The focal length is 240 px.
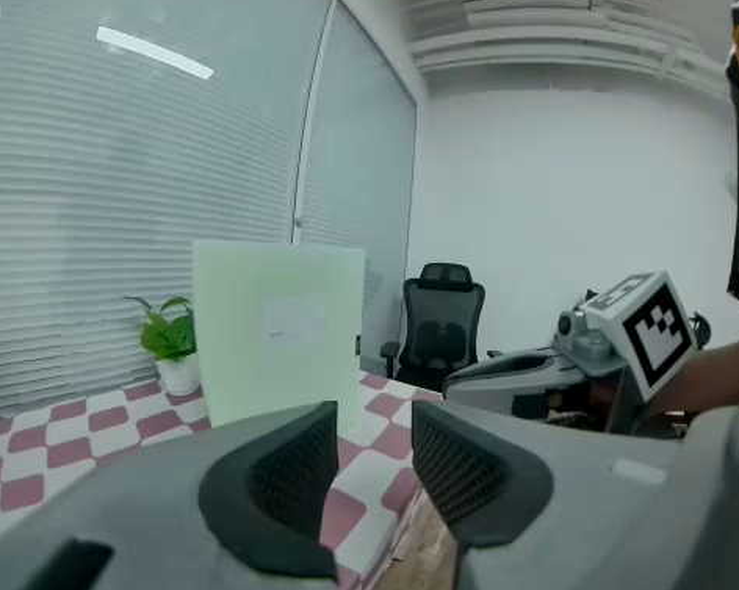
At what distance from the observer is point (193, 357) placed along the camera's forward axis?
437 millimetres

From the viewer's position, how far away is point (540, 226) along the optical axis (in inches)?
57.53

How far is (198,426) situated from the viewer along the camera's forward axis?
0.351 meters

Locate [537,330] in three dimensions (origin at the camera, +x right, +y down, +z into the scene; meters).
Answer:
(1.238, 0.273, 1.511)

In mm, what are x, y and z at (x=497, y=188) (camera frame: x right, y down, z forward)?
(973, -812, 1571)

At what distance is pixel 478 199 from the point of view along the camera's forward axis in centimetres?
163.4

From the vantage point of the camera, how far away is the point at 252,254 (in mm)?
261

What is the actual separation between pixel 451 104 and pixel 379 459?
2.459 metres

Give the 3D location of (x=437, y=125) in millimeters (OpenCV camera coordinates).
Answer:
(582, -1458, 1720)

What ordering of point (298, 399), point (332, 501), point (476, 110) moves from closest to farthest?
point (332, 501) < point (298, 399) < point (476, 110)

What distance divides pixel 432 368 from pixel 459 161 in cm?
159.8

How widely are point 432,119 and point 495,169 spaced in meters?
0.728

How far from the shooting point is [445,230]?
175.0 centimetres

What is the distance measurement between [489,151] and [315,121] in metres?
1.457

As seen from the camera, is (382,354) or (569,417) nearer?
(569,417)

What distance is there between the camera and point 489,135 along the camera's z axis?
1.555 m

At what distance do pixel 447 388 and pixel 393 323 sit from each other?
166.5 cm

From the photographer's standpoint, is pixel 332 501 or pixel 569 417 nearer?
pixel 569 417

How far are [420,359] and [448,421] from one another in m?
1.516

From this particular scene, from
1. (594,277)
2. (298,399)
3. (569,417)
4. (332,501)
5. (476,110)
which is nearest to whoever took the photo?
(569,417)

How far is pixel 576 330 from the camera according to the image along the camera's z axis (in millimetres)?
159

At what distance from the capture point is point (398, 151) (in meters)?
1.499
